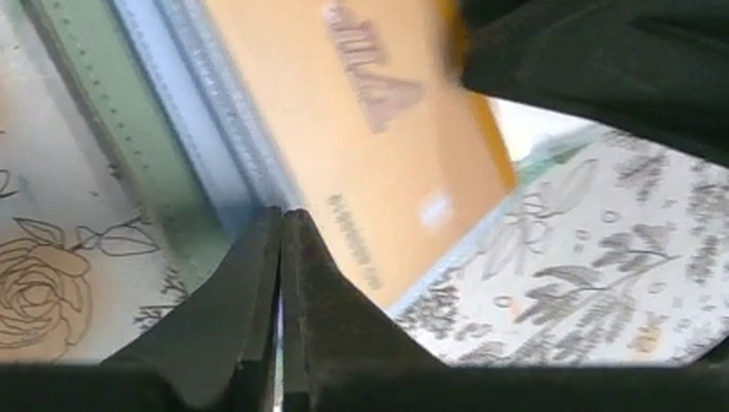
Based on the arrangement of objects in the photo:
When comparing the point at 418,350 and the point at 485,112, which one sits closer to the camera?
the point at 418,350

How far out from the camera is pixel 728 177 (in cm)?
26.8

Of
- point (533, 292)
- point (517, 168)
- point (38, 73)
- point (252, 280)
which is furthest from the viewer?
point (533, 292)

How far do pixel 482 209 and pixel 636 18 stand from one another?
0.06m

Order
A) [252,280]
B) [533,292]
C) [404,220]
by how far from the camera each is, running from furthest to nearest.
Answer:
[533,292]
[404,220]
[252,280]

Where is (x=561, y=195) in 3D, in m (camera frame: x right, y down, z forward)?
(0.054, -0.003, 0.218)

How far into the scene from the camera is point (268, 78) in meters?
0.14

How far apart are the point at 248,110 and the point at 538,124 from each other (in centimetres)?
8.7

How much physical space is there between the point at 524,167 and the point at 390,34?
0.06m

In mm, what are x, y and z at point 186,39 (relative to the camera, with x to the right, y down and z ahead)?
(-33, -31, 137)

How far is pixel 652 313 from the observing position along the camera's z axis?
255mm

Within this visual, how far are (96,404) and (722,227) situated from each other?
273 millimetres

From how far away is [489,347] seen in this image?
21.2 cm

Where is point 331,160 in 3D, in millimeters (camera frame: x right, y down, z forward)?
(-7, -10, 155)

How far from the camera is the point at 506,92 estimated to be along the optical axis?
0.16 meters

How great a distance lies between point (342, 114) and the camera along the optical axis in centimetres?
15.4

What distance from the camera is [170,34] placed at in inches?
5.35

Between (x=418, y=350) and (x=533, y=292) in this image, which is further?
(x=533, y=292)

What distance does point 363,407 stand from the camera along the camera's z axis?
0.113ft

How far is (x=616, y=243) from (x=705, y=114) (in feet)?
0.26

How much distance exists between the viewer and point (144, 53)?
0.441ft

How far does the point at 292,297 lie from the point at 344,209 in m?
0.06

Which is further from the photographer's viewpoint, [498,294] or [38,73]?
[498,294]
